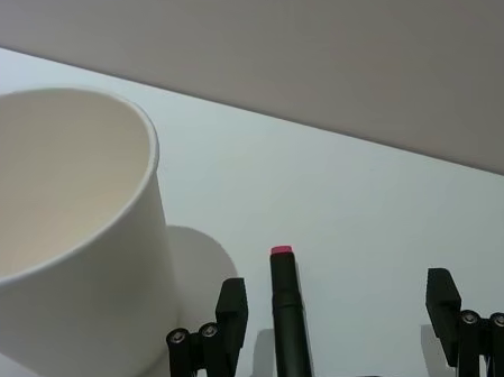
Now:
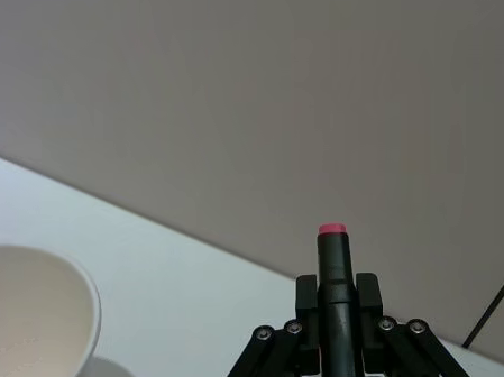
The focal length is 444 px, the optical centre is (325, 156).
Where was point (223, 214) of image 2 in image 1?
[283, 81]
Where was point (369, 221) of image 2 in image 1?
[444, 56]
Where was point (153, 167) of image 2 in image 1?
[203, 42]
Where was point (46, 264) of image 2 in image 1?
[99, 103]
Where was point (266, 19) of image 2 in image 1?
out of view
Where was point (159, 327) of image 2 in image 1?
[235, 195]
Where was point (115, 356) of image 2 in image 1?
[196, 224]
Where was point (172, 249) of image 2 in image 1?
[237, 126]
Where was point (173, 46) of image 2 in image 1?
out of view
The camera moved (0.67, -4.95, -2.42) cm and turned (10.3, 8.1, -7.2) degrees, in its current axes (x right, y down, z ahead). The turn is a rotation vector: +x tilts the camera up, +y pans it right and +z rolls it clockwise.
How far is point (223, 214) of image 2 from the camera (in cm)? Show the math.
In image 1: (283, 81)
Lens distortion: small
With the camera's turn undone = (283, 81) rotated by (-10.3, -8.1, 7.2) degrees = (224, 152)
Shift in y = 152 - 214 = -62 px
Pixels from centre = 152 - 156 = -4 px
Depth = (focal length * move down - pixels from centre * move ahead) / shift = (444 * (-4.95) - (-4) * (-2.42)) / (-62) = (-2197.8 - 9.68) / (-62) = -2207.48 / (-62) = 35.6 cm
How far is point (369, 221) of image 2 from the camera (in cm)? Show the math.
In image 1: (444, 56)
Lens distortion: small
With the camera's turn undone = (444, 56) rotated by (-10.3, -8.1, 7.2) degrees = (383, 150)
Shift in y = 150 - 221 = -71 px
Pixels from centre = 150 - 156 = -6 px
Depth = (focal length * move down - pixels from centre * move ahead) / shift = (444 * (-4.95) - (-6) * (-2.42)) / (-71) = (-2197.8 - 14.52) / (-71) = -2212.32 / (-71) = 31.2 cm
